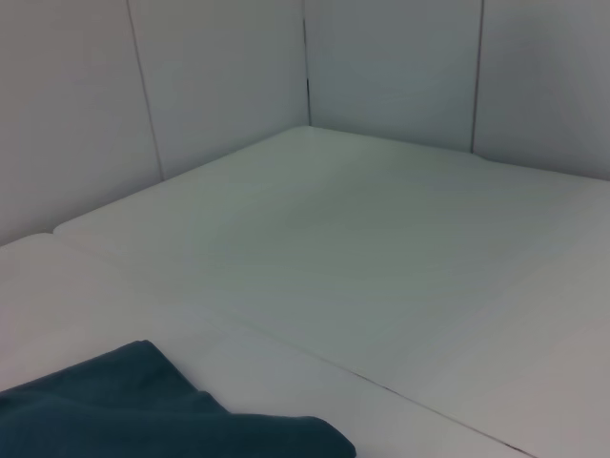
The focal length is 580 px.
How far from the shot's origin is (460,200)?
2.715 feet

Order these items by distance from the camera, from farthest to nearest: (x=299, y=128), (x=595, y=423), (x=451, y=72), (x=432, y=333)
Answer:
(x=299, y=128)
(x=451, y=72)
(x=432, y=333)
(x=595, y=423)

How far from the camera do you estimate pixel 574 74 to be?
2.770 ft

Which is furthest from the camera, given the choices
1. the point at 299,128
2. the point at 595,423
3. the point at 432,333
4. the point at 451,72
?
the point at 299,128

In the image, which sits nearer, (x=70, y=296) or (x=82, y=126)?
(x=70, y=296)

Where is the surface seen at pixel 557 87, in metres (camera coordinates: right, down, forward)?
(0.366, -0.213, 0.866)

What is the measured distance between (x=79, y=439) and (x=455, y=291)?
38.6 centimetres

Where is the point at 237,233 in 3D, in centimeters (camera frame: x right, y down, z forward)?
(-9.9, 0.4, 78.1)

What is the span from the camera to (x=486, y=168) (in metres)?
0.936

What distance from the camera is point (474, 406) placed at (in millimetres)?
469

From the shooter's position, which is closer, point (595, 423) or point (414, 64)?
point (595, 423)

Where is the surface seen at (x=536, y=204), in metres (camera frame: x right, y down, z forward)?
(0.310, -0.035, 0.802)

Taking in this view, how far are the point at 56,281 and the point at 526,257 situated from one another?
0.556m

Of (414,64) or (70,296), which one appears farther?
(414,64)

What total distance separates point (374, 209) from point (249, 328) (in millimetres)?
312

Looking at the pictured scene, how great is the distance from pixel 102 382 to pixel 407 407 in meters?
0.276

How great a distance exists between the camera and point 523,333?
21.57 inches

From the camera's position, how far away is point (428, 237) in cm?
73.4

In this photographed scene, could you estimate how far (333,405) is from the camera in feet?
1.573

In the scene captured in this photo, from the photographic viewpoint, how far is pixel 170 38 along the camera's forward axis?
910 mm

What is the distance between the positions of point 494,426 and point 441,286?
201 mm

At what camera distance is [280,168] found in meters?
0.997

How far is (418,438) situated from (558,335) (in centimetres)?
18.8
